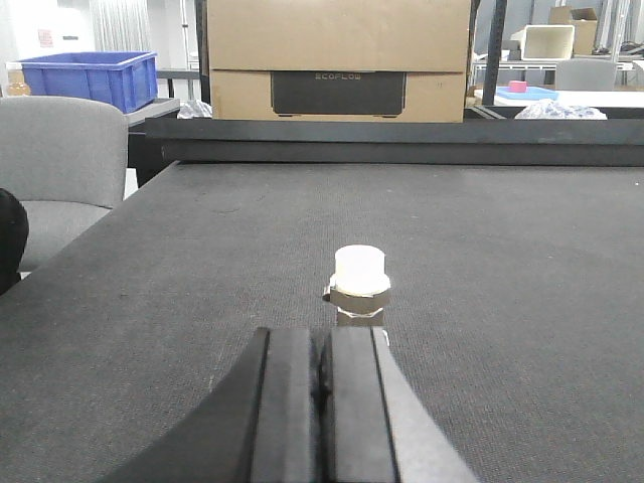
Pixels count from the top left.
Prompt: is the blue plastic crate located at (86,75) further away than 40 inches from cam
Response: yes

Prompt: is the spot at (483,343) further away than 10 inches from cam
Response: yes

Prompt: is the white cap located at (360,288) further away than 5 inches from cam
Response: yes

